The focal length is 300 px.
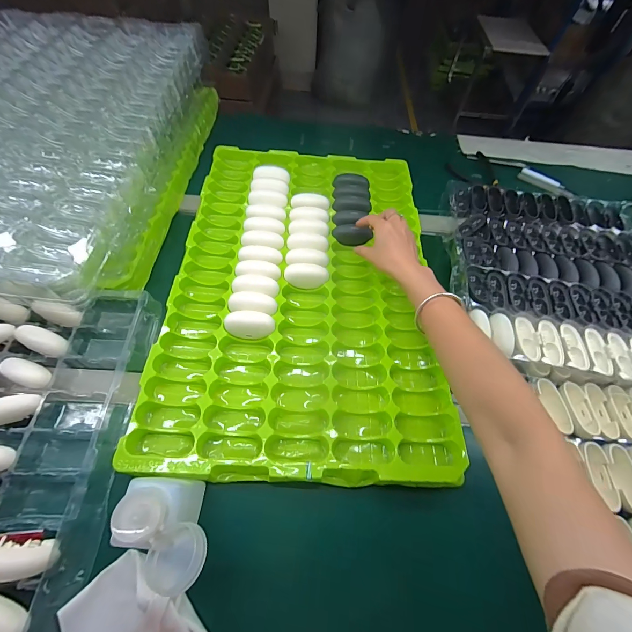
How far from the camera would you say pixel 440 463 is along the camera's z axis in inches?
14.16

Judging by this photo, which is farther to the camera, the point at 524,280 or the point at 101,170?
the point at 524,280

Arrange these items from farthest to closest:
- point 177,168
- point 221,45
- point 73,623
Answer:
point 221,45, point 177,168, point 73,623

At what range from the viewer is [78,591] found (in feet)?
0.924

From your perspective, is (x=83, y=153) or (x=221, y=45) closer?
(x=83, y=153)

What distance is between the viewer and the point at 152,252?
0.488m

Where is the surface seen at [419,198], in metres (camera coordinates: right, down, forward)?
(0.210, -0.238, 0.609)

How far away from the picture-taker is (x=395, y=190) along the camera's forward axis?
0.582 meters

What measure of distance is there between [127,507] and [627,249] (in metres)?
0.801

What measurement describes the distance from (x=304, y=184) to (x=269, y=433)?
1.477ft

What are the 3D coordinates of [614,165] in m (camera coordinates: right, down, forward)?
(0.716, -0.361, 0.721)

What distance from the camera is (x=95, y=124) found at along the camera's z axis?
42.4cm

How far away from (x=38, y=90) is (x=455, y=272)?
72.7 cm

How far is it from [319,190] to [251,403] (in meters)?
0.401

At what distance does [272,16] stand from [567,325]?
257.9 centimetres

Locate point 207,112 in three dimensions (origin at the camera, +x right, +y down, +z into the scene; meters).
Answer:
(-0.242, -0.454, 0.672)

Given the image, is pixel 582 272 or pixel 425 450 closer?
pixel 425 450

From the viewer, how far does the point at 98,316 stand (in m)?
0.431

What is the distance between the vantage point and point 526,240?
1.756 feet

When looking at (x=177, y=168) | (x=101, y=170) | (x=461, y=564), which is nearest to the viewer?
(x=461, y=564)

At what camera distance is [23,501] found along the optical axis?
317 mm

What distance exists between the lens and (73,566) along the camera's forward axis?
0.936 feet

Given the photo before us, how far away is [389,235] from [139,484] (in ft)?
1.282
